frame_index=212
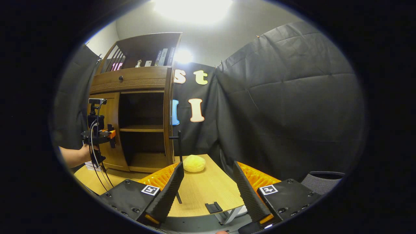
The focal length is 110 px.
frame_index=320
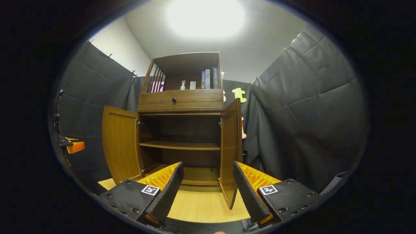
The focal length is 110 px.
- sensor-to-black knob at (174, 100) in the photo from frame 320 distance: 58 cm
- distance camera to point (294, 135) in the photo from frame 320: 63 cm
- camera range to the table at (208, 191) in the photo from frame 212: 44 cm
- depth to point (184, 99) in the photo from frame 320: 60 cm
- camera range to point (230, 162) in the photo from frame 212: 103 cm
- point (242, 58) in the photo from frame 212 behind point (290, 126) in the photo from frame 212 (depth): 39 cm
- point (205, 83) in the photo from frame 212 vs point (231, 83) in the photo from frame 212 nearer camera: Point (231, 83) in the photo from frame 212
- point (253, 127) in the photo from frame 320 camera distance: 133 cm
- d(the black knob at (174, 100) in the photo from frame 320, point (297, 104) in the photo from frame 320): 91 cm
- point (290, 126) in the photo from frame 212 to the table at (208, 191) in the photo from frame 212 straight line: 62 cm
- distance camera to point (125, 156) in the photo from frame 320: 43 cm
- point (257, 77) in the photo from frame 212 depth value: 70 cm
